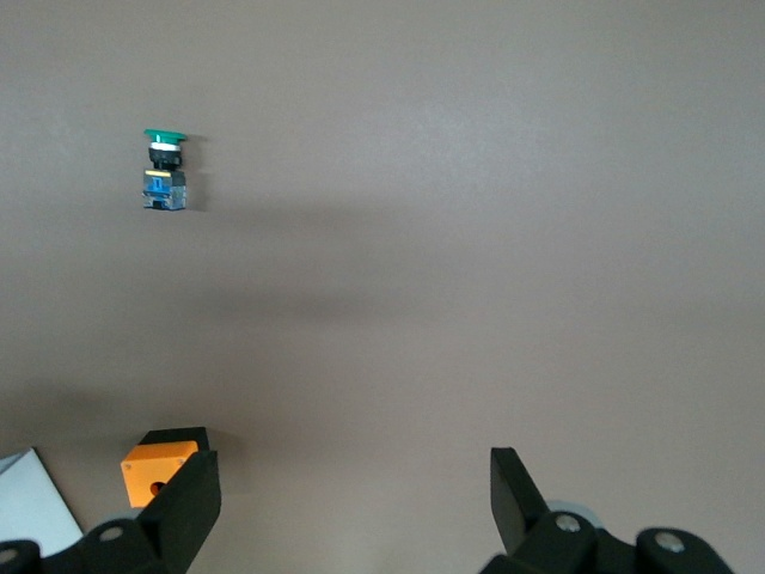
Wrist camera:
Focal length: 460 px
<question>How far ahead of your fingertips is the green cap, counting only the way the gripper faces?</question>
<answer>31.2 cm.</answer>
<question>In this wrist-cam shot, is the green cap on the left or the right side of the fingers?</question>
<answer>Left.</answer>
